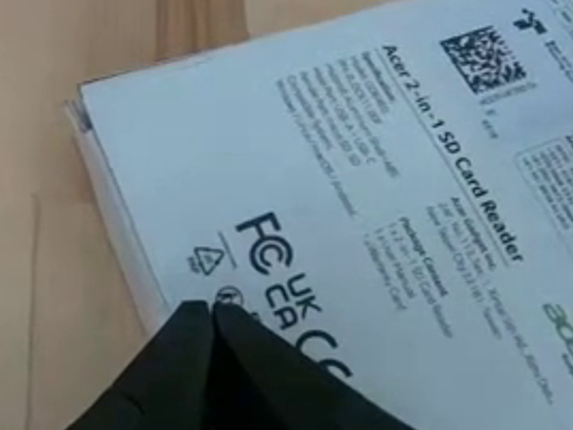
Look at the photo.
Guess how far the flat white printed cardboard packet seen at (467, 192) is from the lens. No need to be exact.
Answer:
13 centimeters
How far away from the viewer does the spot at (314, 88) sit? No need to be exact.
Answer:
13 centimeters
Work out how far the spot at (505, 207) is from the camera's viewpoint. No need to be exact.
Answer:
13 centimeters
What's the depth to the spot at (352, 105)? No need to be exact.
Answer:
13 centimeters
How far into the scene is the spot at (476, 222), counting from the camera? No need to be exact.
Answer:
13 centimeters
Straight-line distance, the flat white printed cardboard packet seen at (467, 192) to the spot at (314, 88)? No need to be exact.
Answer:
3 centimeters
